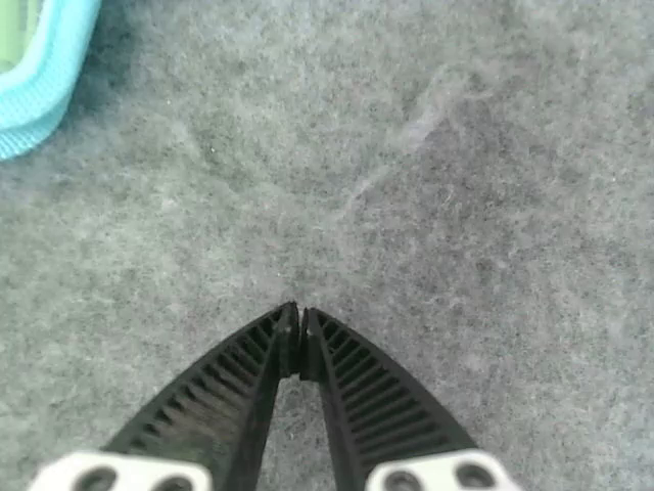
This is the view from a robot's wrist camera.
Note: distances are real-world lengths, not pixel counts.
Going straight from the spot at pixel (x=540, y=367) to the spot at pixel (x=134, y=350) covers 13.3 cm.
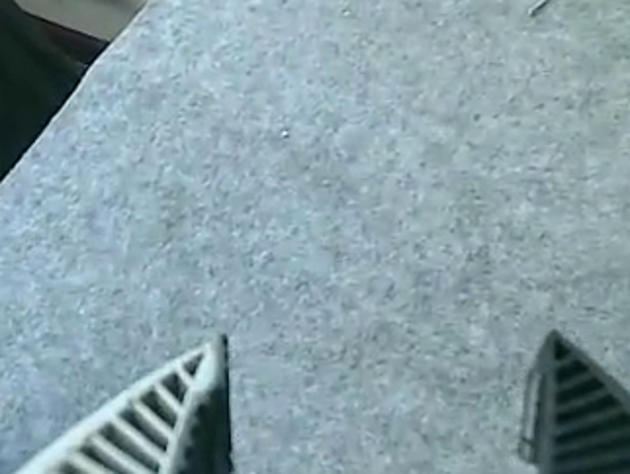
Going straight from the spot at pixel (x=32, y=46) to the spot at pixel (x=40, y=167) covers 86.6 cm.
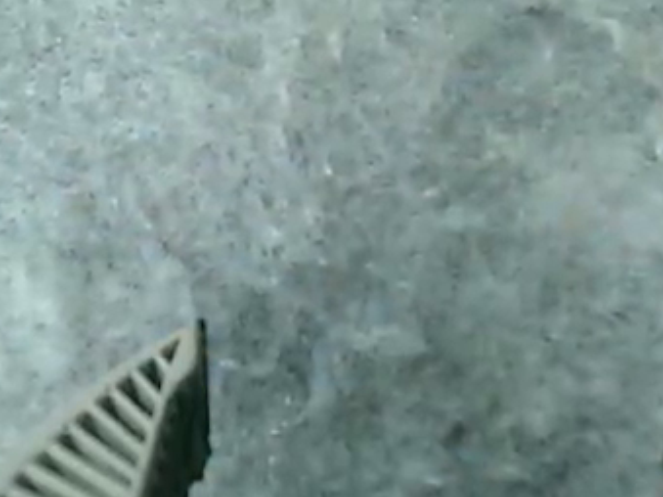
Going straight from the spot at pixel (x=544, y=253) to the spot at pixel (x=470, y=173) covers 1.7 cm.
